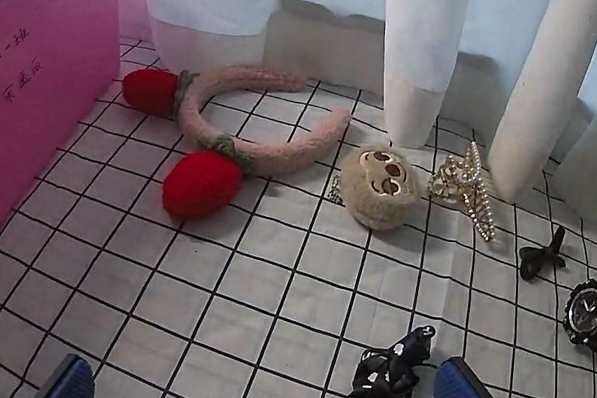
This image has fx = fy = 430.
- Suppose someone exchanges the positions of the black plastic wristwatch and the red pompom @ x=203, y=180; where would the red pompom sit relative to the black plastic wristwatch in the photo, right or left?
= right
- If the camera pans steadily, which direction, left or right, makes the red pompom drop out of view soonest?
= right
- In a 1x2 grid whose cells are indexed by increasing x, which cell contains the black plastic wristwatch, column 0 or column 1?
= column 1
